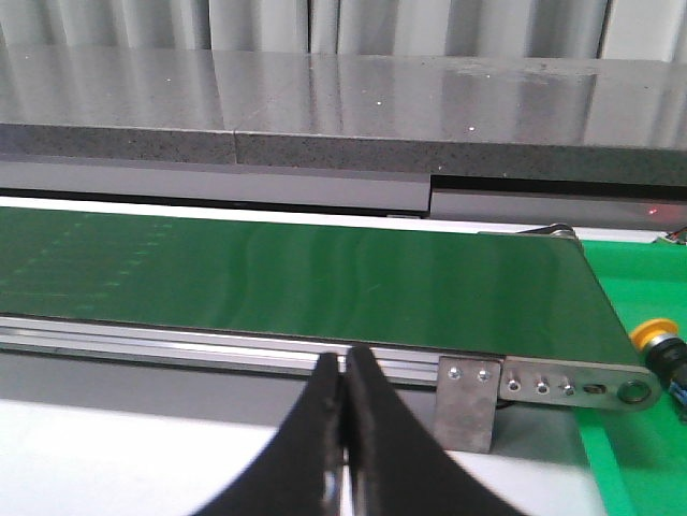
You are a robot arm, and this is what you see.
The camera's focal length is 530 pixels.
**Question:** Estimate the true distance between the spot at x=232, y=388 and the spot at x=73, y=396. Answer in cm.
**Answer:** 10.7 centimetres

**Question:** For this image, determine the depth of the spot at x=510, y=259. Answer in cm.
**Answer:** 39.0 centimetres

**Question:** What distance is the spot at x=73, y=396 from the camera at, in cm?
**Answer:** 36.5 centimetres

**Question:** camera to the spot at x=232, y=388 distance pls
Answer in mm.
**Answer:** 372 millimetres

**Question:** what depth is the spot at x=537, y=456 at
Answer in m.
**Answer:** 0.321 metres

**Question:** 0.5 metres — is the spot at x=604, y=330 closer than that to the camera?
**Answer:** Yes

